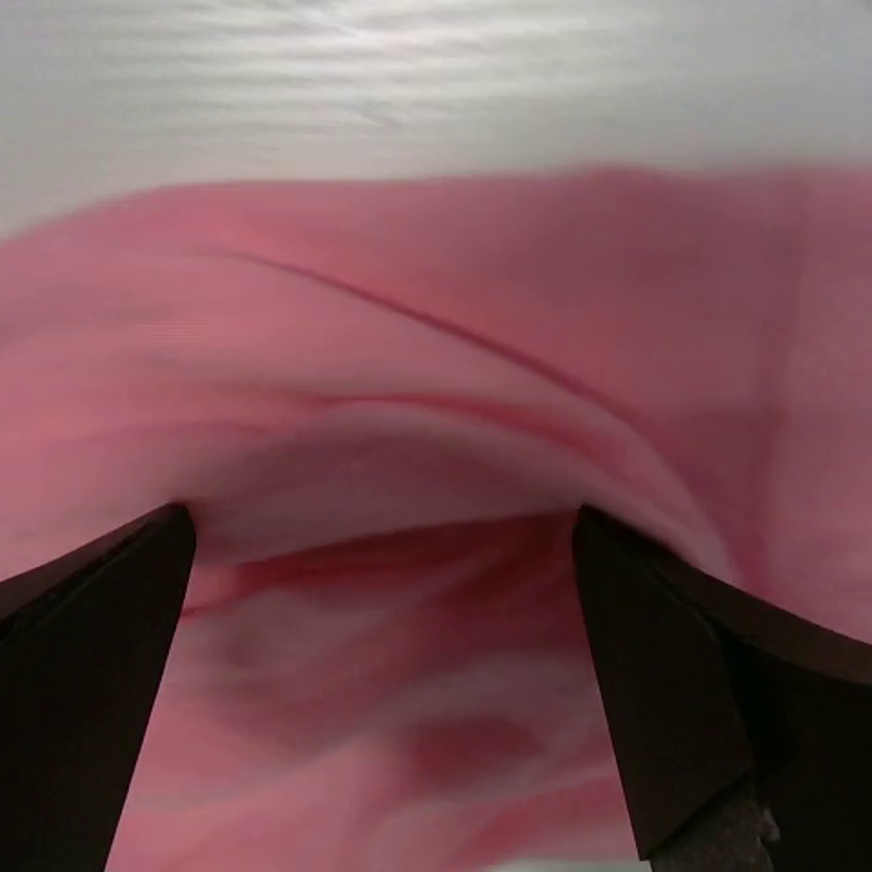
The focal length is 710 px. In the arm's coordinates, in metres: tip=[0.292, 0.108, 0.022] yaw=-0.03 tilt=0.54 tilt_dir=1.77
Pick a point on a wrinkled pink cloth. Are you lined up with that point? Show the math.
Wrinkled pink cloth: pixel (382, 382)
Spot straight below the gripper: (384, 522)
Offset right in the image ≈ 0.000 m
Offset up in the image ≈ 0.031 m
Image right, in the arm's axes = (cos(yaw), sin(yaw)) = (cos(-0.03), sin(-0.03)) = (1.000, -0.030)
Image up, in the arm's axes = (-sin(yaw), cos(yaw)) = (0.030, 1.000)
Move = offset right * image right + offset up * image up = 0.000 * (1.000, -0.030) + 0.031 * (0.030, 1.000) = (0.001, 0.031) m
New position = tip + move = (0.292, 0.108) + (0.001, 0.031) = (0.293, 0.139) m
Length of the move = sqrt(0.001^2 + 0.031^2) = 0.031 m
Lined up (within 0.02 m)? 0.031 >= 0.02, so no
